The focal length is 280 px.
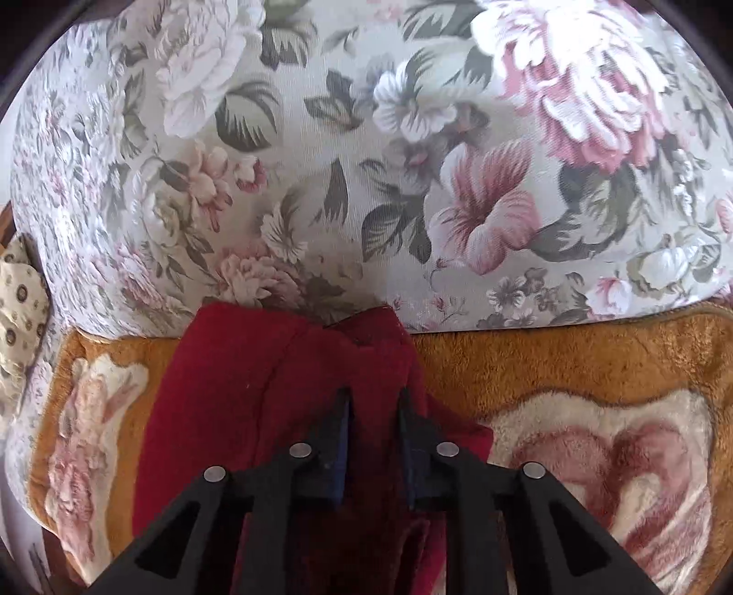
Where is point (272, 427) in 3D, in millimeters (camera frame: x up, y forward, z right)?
(-46, 115, -43)

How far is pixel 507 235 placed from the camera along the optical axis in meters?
0.126

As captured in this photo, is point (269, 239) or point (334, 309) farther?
point (334, 309)

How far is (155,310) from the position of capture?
23.9cm

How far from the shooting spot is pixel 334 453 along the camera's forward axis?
7.9 cm

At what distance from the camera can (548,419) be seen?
5.09 inches

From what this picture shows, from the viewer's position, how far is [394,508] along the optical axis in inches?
3.45

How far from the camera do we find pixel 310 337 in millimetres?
144

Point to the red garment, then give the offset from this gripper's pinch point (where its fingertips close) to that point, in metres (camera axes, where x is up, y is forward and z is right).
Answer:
(257, 394), offset (0.002, -0.001, -0.056)

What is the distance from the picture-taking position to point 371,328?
0.163 metres

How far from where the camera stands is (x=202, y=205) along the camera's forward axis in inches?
5.93

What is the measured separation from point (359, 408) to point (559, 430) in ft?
0.370

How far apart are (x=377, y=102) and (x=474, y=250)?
0.296ft

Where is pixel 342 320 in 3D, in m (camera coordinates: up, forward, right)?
(0.003, 0.191, -0.018)

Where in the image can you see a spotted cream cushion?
(19, 311)

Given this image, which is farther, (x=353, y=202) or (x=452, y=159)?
(x=353, y=202)

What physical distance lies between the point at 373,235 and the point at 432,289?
47 millimetres

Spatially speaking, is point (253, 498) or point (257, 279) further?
point (257, 279)

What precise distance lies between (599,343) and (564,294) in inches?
1.83
